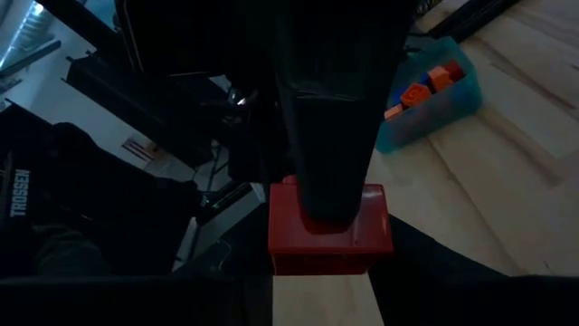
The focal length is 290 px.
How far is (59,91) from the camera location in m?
3.576

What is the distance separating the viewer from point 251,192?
2.495 ft

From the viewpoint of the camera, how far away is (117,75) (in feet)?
10.790

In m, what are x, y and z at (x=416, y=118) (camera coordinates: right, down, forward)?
(0.187, -0.070, 0.441)

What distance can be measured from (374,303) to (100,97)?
3.787m

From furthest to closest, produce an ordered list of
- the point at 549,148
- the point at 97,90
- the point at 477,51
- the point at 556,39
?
1. the point at 97,90
2. the point at 477,51
3. the point at 556,39
4. the point at 549,148

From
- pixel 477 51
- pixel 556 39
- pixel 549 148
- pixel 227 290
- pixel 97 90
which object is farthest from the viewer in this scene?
pixel 97 90

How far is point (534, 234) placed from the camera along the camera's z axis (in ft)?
0.962

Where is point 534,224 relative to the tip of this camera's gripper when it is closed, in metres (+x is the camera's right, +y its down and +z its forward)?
(0.237, 0.042, 0.189)

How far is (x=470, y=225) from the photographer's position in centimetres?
34.0

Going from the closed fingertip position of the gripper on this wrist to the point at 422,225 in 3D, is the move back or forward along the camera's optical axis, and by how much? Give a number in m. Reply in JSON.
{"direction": "forward", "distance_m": 0.271}

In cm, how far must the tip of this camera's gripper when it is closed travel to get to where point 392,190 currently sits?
36.8

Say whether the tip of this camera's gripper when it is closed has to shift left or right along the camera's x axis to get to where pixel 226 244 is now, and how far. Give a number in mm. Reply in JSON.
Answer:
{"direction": "left", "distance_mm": 26}

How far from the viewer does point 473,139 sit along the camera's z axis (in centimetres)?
40.2

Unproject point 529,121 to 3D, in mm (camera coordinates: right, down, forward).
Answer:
(296, -54, 363)

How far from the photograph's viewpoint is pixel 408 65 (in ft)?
1.678

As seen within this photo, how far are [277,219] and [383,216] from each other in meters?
0.029

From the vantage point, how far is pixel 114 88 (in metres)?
3.205

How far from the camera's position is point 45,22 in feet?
11.983

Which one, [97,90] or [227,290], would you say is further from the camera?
[97,90]

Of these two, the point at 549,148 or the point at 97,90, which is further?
the point at 97,90

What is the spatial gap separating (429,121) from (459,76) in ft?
0.293

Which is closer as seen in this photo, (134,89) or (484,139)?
(484,139)

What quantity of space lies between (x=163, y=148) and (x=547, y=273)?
12.890 ft

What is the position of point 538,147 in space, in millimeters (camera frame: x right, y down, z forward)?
(286, -21, 338)

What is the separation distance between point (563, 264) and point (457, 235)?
0.309 feet

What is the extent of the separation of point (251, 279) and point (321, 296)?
393mm
